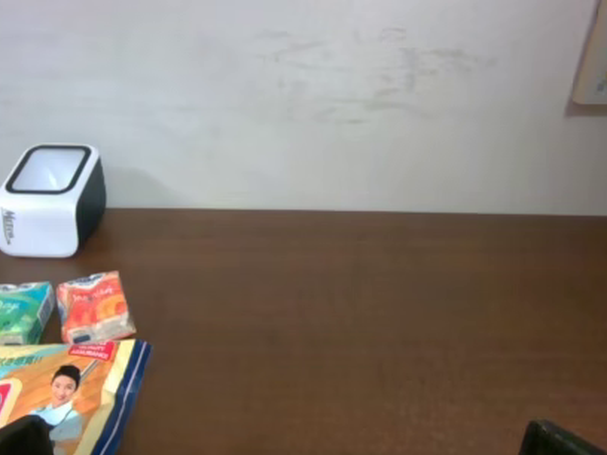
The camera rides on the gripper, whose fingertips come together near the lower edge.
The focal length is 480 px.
Input: how much left or right till im lined up with the packet at pixel column 5, row 321
Report lengths in inches. Reply in plain English.
Output: Roughly 8.4 in left for the packet at pixel column 5, row 321.
Input: If we only count the gripper's forward direction, how far is the orange Kleenex pack at pixel column 94, row 305 from the fingertips (inches)? Tell me briefly.
Output: 10.3 in along the approach axis.
